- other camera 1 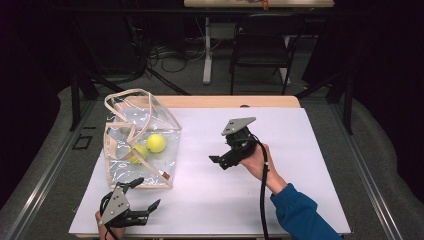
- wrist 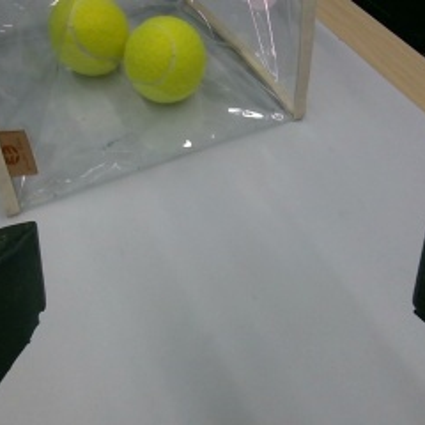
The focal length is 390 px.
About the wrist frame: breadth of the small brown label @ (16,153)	18 mm.
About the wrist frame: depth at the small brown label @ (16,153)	241 mm.
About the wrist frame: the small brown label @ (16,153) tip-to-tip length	30 mm.
